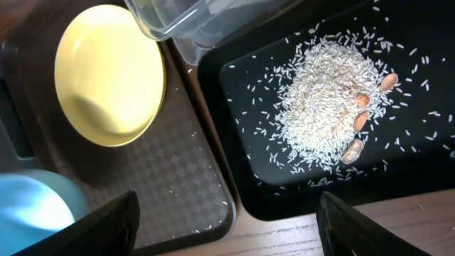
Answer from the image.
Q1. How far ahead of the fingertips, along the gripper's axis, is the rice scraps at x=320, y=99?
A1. 15.9 cm

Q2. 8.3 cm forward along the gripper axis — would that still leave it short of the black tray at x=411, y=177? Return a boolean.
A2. true

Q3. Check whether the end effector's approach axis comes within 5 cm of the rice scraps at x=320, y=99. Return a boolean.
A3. false

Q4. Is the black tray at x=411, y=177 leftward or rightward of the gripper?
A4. right

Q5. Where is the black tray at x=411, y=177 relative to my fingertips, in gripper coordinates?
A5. right 17.6 cm, down 6.2 cm, forward 10.7 cm

